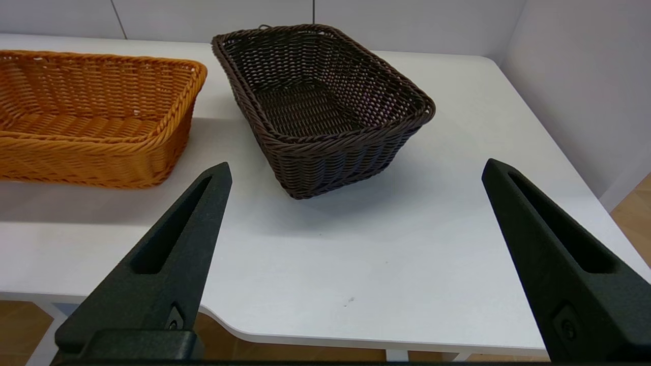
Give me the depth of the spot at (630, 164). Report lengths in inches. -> approximately 15.5 in
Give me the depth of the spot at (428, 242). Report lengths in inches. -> approximately 13.8 in
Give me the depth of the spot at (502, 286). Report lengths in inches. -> approximately 12.3 in
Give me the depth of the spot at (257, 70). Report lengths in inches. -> approximately 20.6 in
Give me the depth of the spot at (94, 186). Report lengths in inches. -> approximately 15.5 in
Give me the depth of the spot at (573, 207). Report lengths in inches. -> approximately 15.6 in
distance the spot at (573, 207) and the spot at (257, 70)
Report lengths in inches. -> approximately 18.9 in
